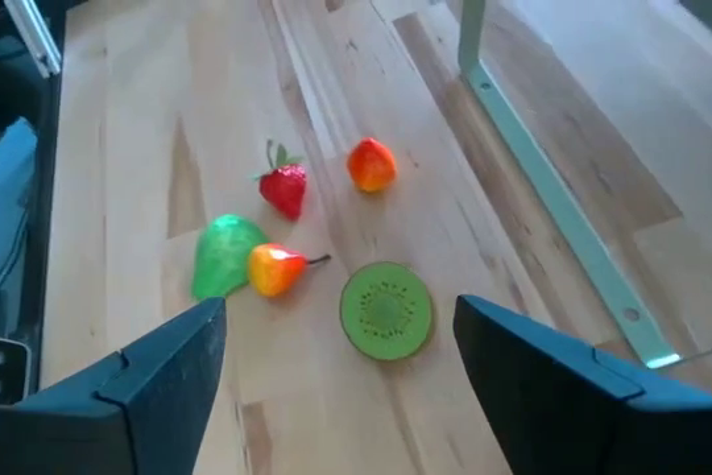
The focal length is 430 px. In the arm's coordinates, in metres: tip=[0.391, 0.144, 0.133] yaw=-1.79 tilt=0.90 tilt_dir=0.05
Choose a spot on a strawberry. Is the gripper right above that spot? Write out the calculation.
Strawberry: at (282, 182)
Going straight down, the gripper lands at: (411, 391)
Gap right in the picture ≈ -0.064 m
Gap up in the picture ≈ 0.125 m
Picture right, in the arm's axes = (cos(yaw), sin(yaw)) = (cos(-1.79), sin(-1.79)) = (-0.217, -0.976)
Picture up, in the arm's axes = (-sin(yaw), cos(yaw)) = (0.976, -0.217)
Move = gap right · picture right + gap up · picture up = -0.064 · (-0.217, -0.976) + 0.125 · (0.976, -0.217) = (0.136, 0.035) m
Goal = tip + move = (0.391, 0.144) + (0.136, 0.035) = (0.527, 0.179) m
Distance to move = √(0.136² + 0.035²) = 0.140 m
Lined up (within 0.02 m)? 0.140 ≥ 0.02, so no
